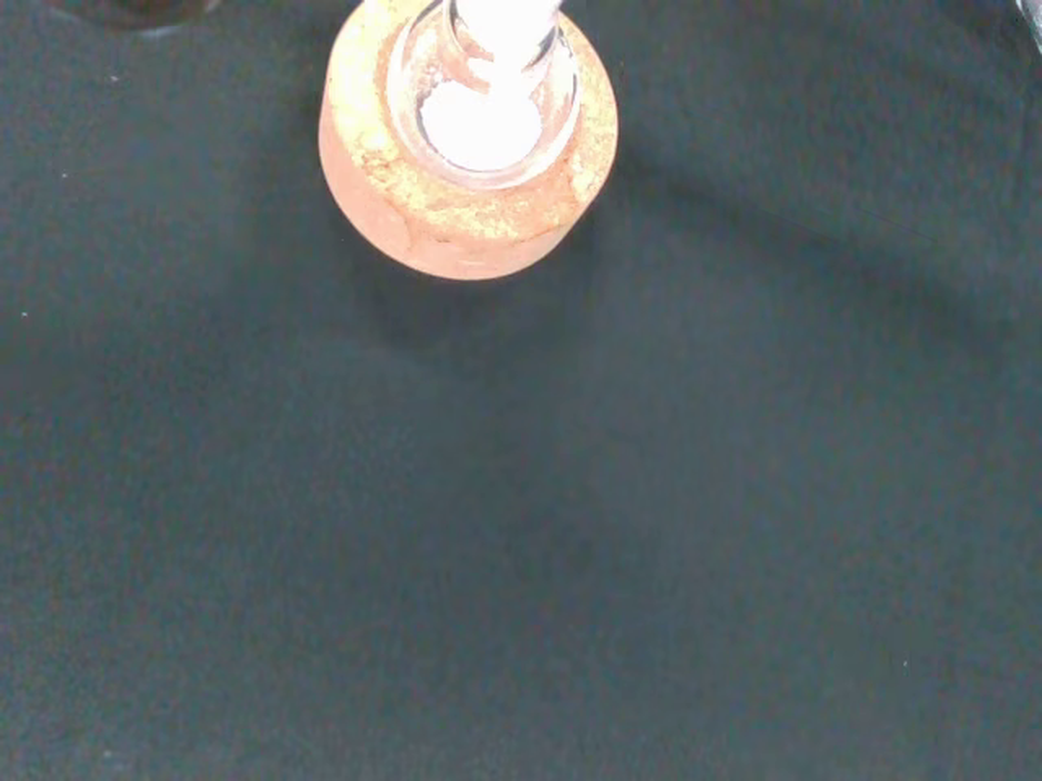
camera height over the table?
~0.257m

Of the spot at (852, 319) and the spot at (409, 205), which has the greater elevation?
the spot at (409, 205)

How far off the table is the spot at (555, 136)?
~0.032m

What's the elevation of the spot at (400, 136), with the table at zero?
~0.030m

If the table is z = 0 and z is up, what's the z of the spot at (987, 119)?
~0.000m

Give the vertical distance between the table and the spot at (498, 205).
~0.028m

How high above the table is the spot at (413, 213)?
~0.027m

